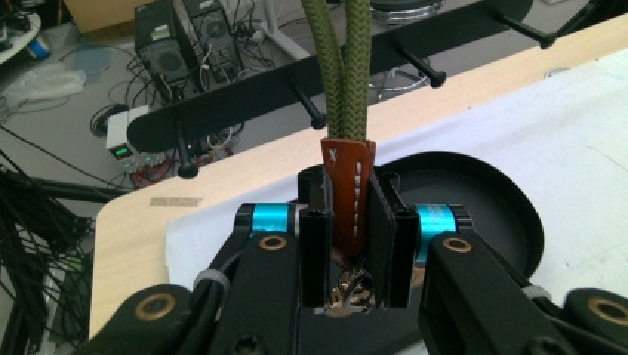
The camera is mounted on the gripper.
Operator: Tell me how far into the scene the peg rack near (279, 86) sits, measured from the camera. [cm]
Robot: 17.7
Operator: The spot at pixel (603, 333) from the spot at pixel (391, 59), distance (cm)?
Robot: 17.0
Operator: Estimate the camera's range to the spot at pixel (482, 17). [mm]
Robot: 193
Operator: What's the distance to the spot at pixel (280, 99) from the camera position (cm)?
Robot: 18.3
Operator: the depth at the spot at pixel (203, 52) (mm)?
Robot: 1548
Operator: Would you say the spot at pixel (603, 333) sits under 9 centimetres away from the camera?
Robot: Yes
